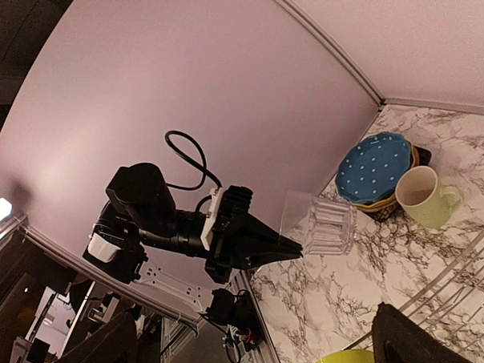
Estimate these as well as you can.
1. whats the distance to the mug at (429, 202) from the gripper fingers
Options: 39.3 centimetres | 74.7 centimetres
39.3 centimetres
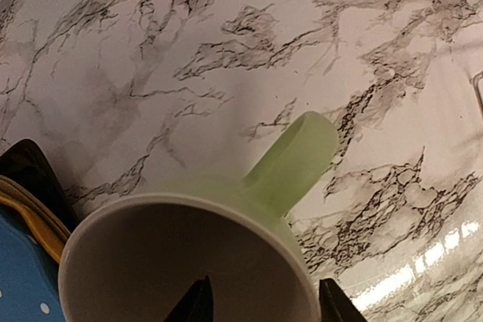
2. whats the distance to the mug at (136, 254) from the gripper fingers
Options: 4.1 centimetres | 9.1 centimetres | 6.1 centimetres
6.1 centimetres
